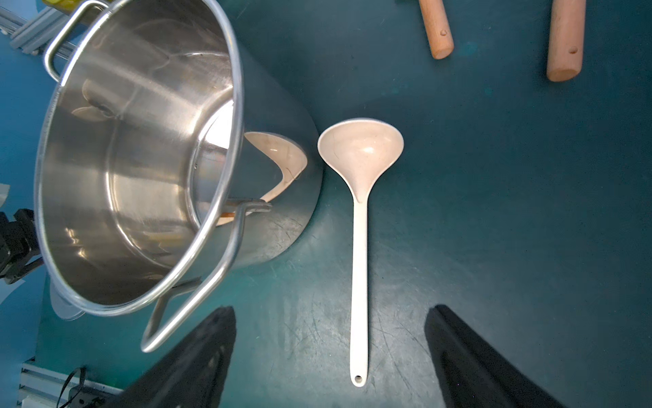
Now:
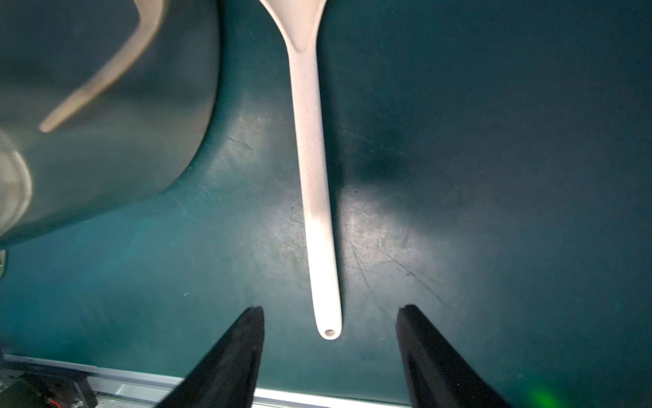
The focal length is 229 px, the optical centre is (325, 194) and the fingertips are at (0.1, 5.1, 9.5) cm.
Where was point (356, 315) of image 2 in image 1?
[378, 368]
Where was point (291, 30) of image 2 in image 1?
[356, 192]
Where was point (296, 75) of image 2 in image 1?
[356, 212]
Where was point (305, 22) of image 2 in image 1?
[363, 190]
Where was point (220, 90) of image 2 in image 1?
[315, 212]
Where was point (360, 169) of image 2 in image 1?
[385, 264]
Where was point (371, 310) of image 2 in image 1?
[388, 365]
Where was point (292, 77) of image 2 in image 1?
[354, 212]
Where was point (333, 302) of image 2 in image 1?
[363, 352]
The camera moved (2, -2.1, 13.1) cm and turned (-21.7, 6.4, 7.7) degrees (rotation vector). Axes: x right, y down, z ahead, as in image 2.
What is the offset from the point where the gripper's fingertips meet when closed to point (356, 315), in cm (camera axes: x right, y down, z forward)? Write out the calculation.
Match in image 1: (378, 368)
Lens distortion: small, but non-square pixels can throw off triangulation
Estimated depth ≈ 17.5 cm
Right of the camera ≈ 2.4 cm
Down from the camera ≈ 8.7 cm
Offset = (right, down, depth) − fingertips = (2.4, 8.7, 17.5) − (0.1, 5.1, 9.5) = (2.3, 3.6, 8.0) cm
Would the fingertips close on that exact spot? no
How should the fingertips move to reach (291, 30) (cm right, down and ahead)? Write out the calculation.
Match in image 1: (356, 192)
Lens distortion: small, but non-square pixels can throw off triangulation
Estimated depth ≈ 13.2 cm
Right of the camera ≈ -2.0 cm
Down from the camera ≈ -8.8 cm
Offset = (right, down, depth) − fingertips = (-2.0, -8.8, 13.2) − (0.1, 5.1, 9.5) = (-2.1, -13.9, 3.7) cm
Would the fingertips close on that exact spot? no
